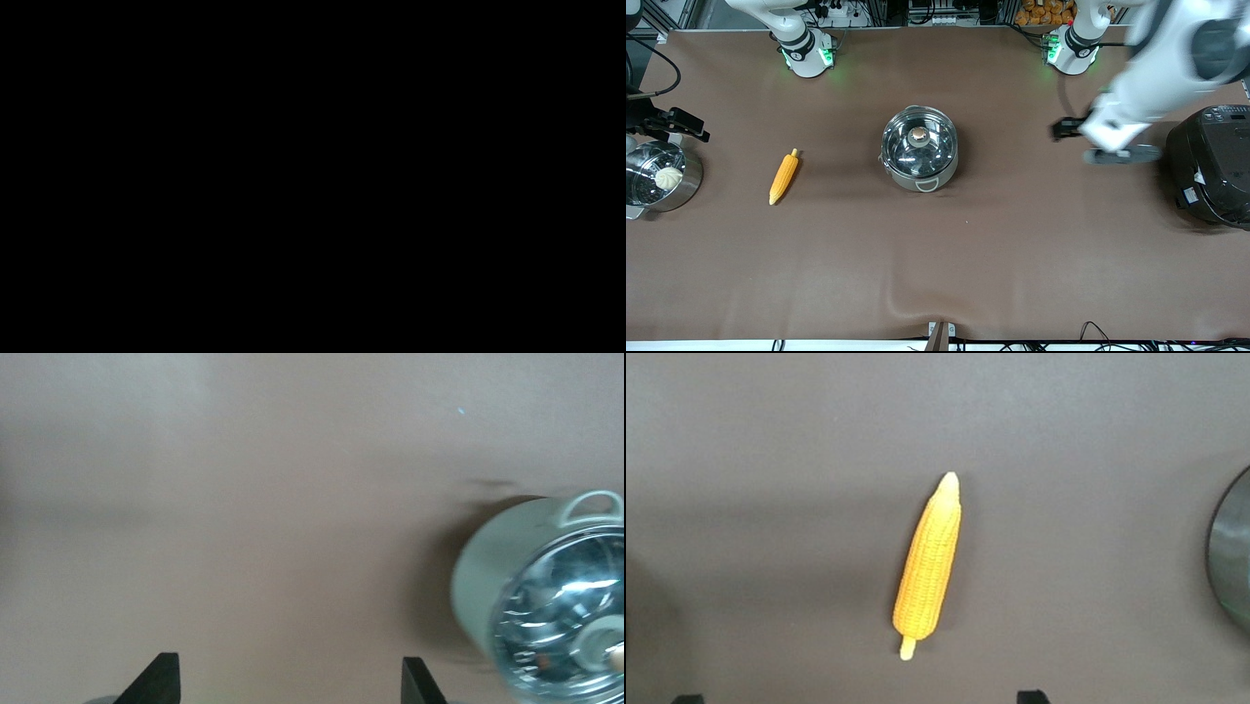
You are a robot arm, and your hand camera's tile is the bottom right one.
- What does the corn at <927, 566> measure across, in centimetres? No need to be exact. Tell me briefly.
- About 5 centimetres, judging by the image.
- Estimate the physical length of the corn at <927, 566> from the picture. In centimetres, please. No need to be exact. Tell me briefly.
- Looks like 22 centimetres.
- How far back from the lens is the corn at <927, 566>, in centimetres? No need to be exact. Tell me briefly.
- The depth is 55 centimetres.
